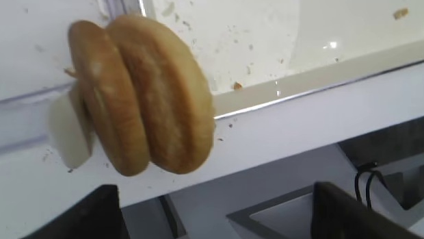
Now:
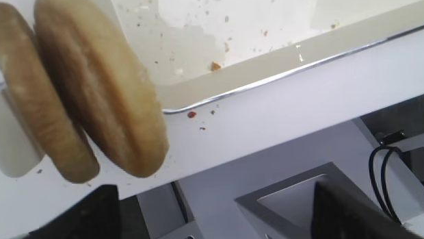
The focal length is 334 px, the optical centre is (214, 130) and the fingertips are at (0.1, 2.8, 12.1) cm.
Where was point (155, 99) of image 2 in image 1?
[212, 105]
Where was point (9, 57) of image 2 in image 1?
[103, 64]
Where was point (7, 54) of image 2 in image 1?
[101, 61]
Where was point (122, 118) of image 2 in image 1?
[184, 118]
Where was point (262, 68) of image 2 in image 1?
[279, 89]
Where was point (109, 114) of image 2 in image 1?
[169, 115]
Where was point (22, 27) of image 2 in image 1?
[113, 42]
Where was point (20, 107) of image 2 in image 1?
[108, 103]
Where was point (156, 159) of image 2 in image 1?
[205, 155]
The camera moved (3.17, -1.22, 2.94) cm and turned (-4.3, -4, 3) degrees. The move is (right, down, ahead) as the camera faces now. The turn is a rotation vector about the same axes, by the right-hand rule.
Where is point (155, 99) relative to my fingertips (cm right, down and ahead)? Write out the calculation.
In image 1: (212, 105)
Lens distortion: small
Corrected for the turn = (212, 105) rotated by (4.3, 4, -3) degrees = (233, 79)
Shift in x = 233 - 155 = 78 px
Pixels from centre = 233 - 214 = 19 px
Depth = (focal length × move right - pixels from centre × move ahead) / shift = (334 × 3.17 - 19 × 2.94) / 78 = (1058.78 - 55.86) / 78 = 1002.92 / 78 = 12.9 cm
Right of the camera = (x - centre x) × depth / focal length = (155 - 214) × 12.9 / 334 = -2.3 cm
Down from the camera = (y - centre y) × depth / focal length = (99 - 130) × 12.9 / 334 = -1.2 cm
From the fingertips = (right, down, depth) - fingertips = (-2.3, -1.2, 12.9) - (0.1, 2.8, 12.1) = (-2.4, -4.0, 0.8) cm
If I closed now, would that point be between the fingertips? no
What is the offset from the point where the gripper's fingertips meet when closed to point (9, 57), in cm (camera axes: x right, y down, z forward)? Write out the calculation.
In image 1: (103, 64)
Lens distortion: small
Corrected for the turn = (103, 64) rotated by (4.3, 4, -3) degrees = (123, 45)
Shift in x = 123 - 9 = 114 px
Pixels from centre = 123 - 214 = -91 px
Depth = (focal length × move right - pixels from centre × move ahead) / shift = (334 × 3.17 - (-91) × 2.94) / 114 = (1058.78 - (-267.54)) / 114 = 1326.32 / 114 = 11.6 cm
Right of the camera = (x - centre x) × depth / focal length = (9 - 214) × 11.6 / 334 = -7.1 cm
Down from the camera = (y - centre y) × depth / focal length = (57 - 130) × 11.6 / 334 = -2.5 cm
From the fingertips = (right, down, depth) - fingertips = (-7.1, -2.5, 11.6) - (0.1, 2.8, 12.1) = (-7.2, -5.3, -0.5) cm
If I closed now, would that point be between the fingertips? no
